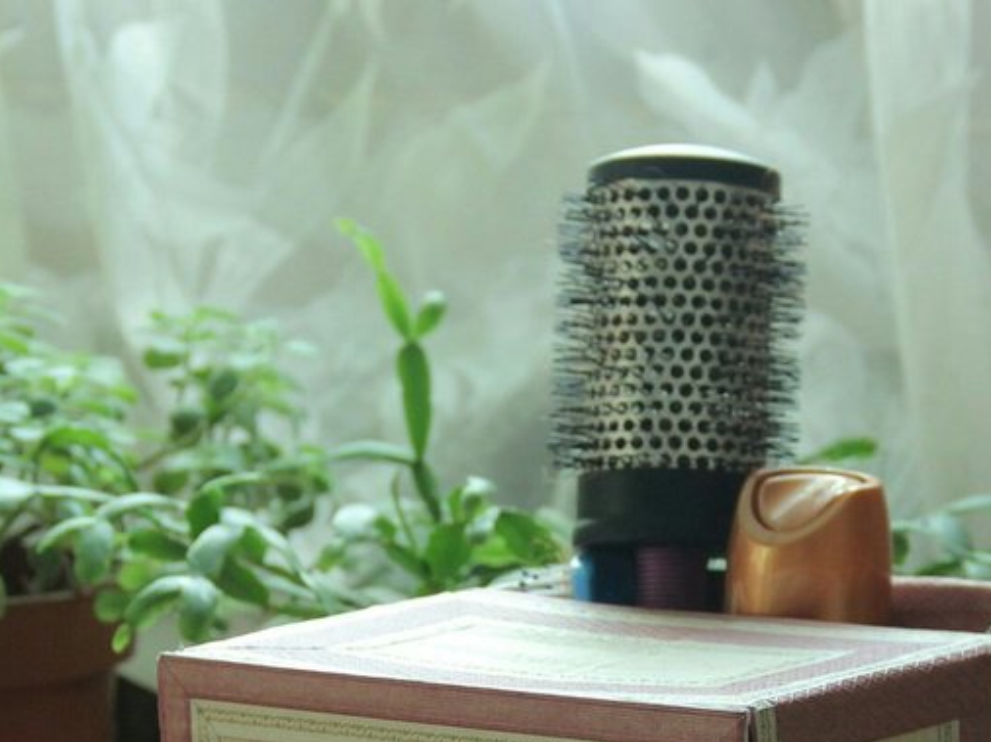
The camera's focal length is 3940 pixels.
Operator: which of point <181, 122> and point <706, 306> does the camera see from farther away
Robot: Point <181, 122>.
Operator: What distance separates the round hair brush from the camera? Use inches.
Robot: 37.9 in.
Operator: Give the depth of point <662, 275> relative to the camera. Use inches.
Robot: 37.8 in.
